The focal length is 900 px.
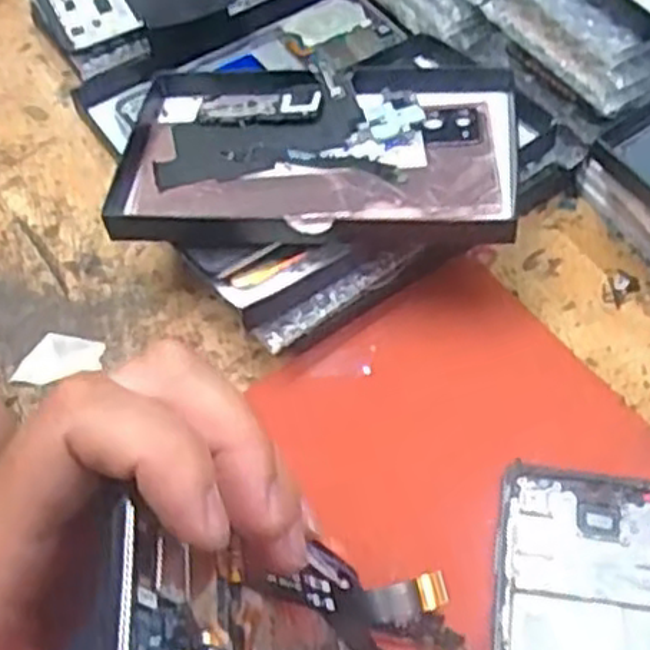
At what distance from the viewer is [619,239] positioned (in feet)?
1.40

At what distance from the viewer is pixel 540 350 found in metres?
0.40

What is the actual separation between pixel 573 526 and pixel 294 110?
220mm

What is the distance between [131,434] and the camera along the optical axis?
0.19m

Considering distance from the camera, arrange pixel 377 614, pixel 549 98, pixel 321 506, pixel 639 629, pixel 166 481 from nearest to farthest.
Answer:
1. pixel 166 481
2. pixel 377 614
3. pixel 639 629
4. pixel 321 506
5. pixel 549 98

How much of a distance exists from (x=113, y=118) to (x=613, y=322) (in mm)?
273

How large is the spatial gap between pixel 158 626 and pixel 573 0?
306 mm

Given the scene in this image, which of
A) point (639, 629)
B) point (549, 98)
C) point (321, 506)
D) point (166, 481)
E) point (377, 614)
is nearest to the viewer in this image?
point (166, 481)

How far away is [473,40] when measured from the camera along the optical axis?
443 millimetres

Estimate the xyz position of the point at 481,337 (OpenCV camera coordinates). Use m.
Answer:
(0.071, 0.005, 0.400)

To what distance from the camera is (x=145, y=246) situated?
431mm

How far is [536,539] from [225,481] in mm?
173

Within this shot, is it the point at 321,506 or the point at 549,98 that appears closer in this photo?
the point at 321,506

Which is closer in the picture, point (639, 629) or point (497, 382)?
point (639, 629)

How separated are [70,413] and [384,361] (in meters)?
0.22

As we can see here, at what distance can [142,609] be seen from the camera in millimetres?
195

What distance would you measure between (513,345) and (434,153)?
0.305ft

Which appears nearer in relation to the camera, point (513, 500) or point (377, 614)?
point (377, 614)

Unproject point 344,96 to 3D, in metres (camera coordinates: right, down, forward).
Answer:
(0.009, -0.107, 0.415)

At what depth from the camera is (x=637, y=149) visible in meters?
0.38

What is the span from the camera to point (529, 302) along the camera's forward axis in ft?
1.35

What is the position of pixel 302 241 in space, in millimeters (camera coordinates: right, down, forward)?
(-9, -36, 383)

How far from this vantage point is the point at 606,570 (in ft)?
1.11
